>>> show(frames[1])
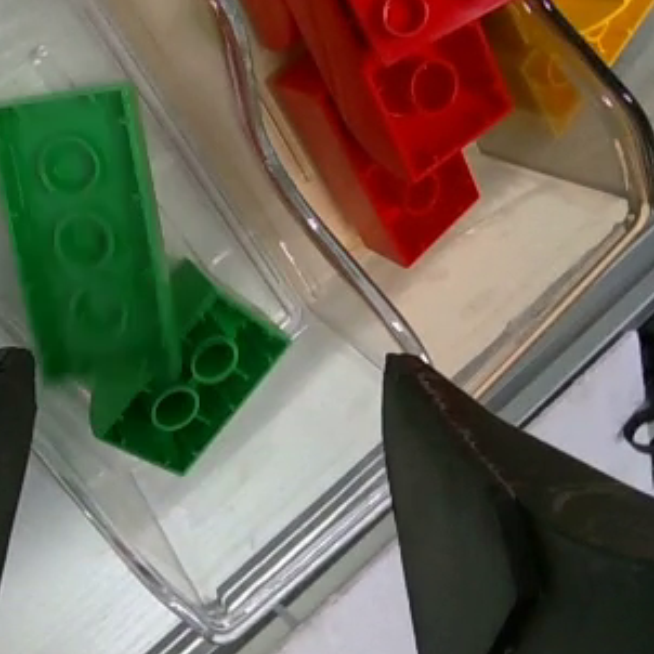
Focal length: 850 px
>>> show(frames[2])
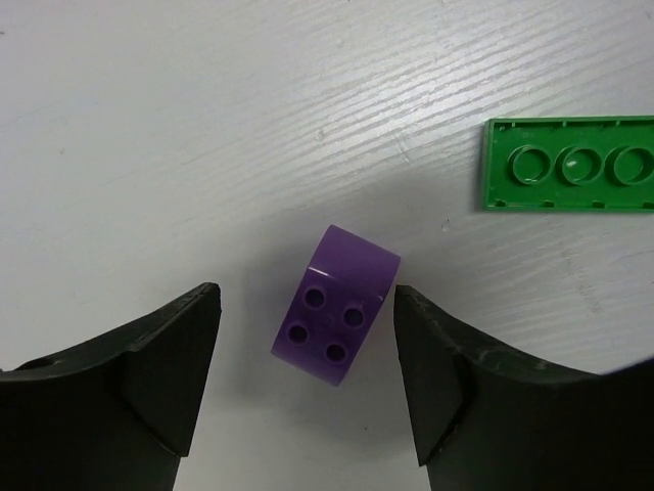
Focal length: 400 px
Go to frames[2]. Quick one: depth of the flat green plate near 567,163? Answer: 13.9 cm.
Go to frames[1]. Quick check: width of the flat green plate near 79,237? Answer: 3.1 cm.
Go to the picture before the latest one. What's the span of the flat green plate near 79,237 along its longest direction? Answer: 6.2 cm.
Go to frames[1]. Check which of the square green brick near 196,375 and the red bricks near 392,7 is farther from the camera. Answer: The square green brick.
